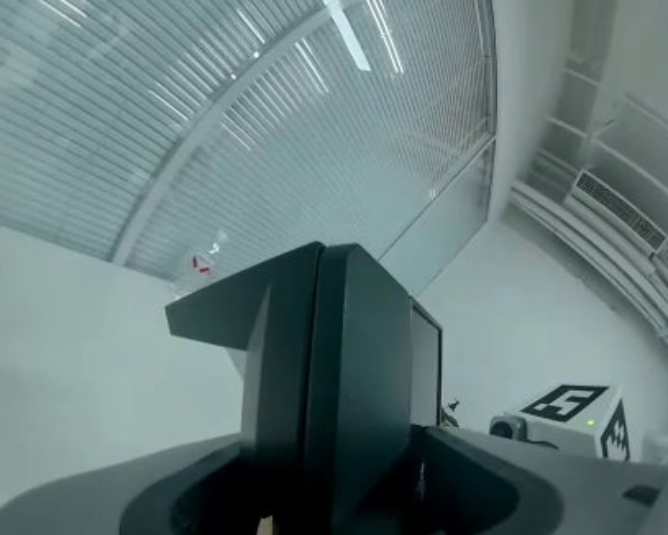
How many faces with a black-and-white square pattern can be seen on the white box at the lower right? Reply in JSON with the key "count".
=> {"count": 2}
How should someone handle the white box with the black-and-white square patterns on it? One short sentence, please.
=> Hold it by its edges and avoid covering or scratching the printed patterns.
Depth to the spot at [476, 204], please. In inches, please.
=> 74.1
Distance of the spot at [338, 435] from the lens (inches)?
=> 2.6
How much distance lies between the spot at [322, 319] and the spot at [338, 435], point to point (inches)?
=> 1.5
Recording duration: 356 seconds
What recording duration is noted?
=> 356 seconds
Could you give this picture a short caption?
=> Looking up past a dark gripper indoors
